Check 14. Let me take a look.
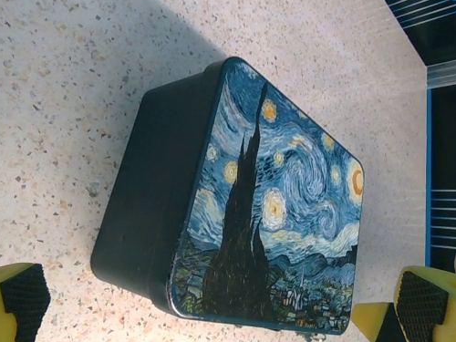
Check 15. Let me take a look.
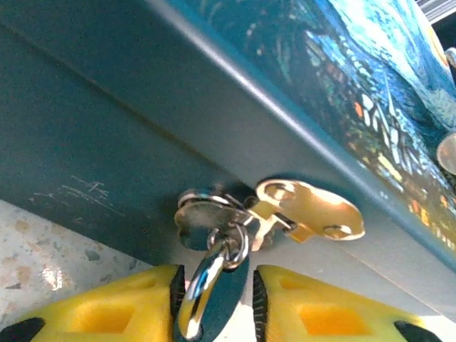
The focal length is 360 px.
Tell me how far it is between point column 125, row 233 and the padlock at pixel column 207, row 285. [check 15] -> roughly 3.0 centimeters
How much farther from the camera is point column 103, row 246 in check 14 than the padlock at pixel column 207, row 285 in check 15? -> 12.3 centimeters
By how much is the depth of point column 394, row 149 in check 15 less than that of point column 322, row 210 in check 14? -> 17.2 centimeters
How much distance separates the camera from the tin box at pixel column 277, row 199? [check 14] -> roughly 20.2 centimeters
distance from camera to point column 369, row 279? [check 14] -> roughly 47.1 centimeters
